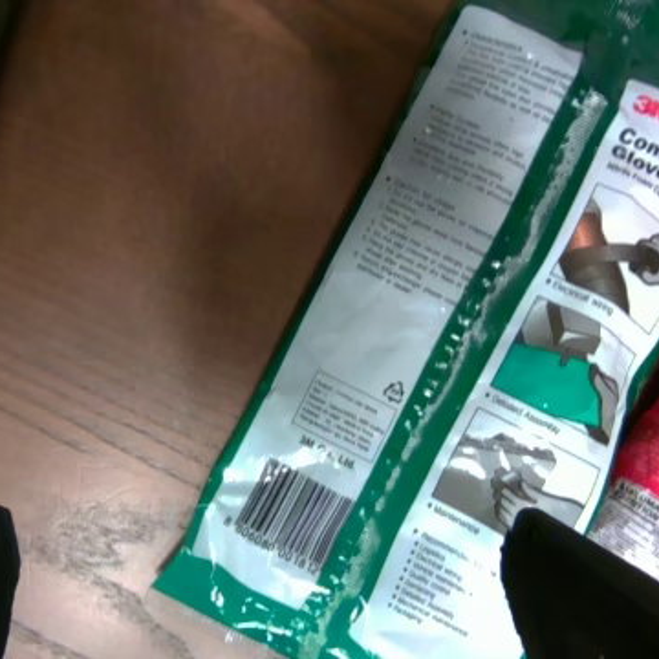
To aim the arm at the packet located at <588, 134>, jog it 13 cm to the right and 4 cm up.
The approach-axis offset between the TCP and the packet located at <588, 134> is 16 cm.
